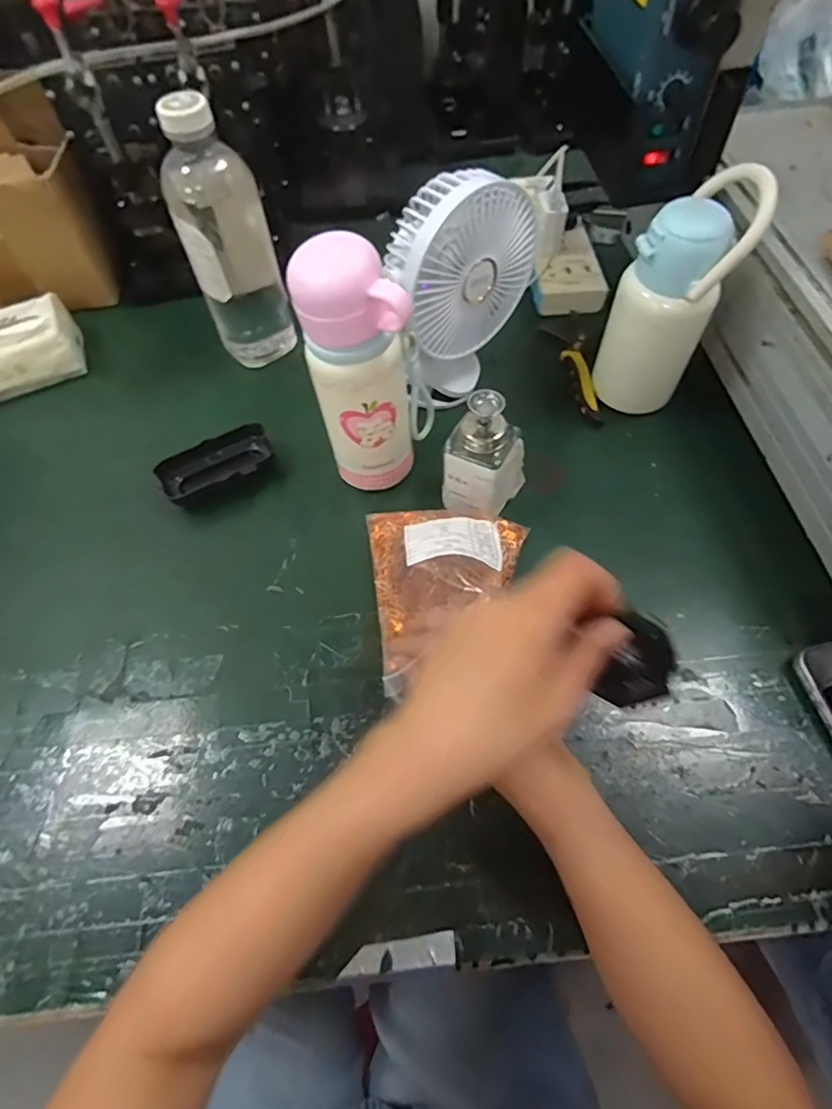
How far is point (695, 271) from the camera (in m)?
0.451
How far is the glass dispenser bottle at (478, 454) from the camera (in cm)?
47.1
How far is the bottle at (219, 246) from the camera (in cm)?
53.7
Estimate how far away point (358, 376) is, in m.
0.416
